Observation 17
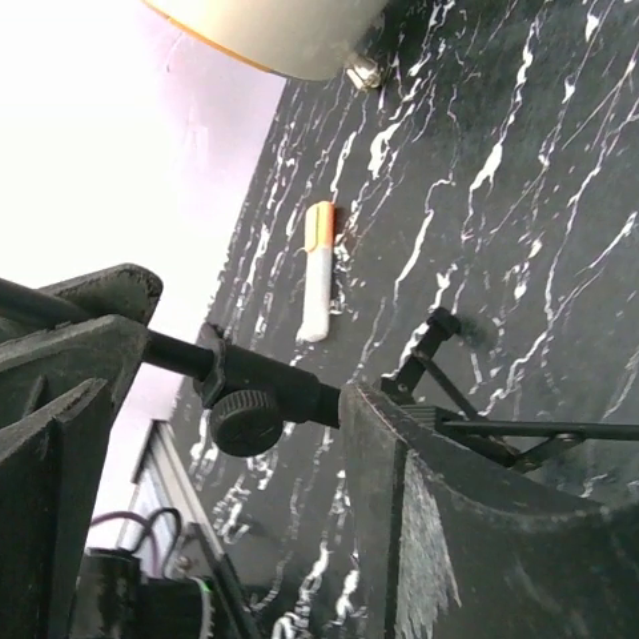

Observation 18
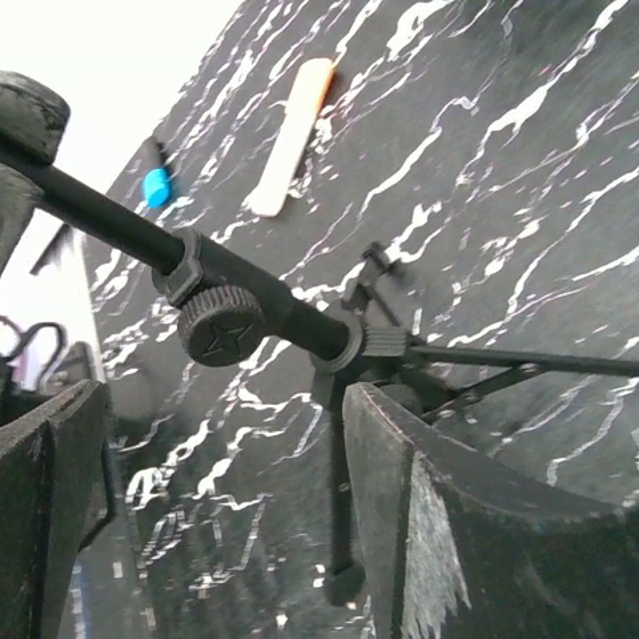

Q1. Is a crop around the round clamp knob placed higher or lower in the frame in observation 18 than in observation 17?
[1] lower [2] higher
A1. [2] higher

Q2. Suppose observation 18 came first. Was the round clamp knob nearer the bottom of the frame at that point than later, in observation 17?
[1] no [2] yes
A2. [1] no

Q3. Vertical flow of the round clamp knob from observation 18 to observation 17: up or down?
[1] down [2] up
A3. [1] down

